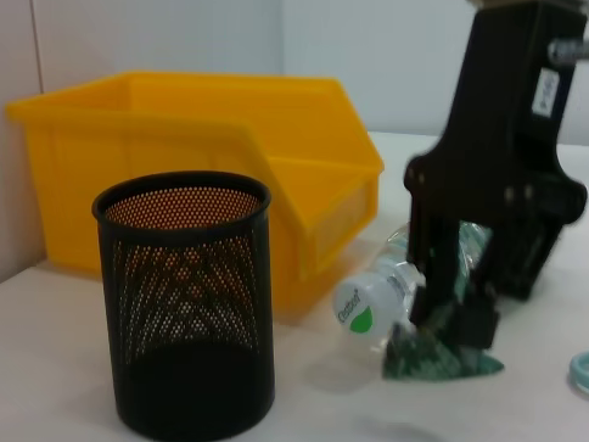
### How wide must the gripper open to fit around the bottle cap located at (368, 303), in centimeters? Format: JSON
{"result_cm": 3.3}

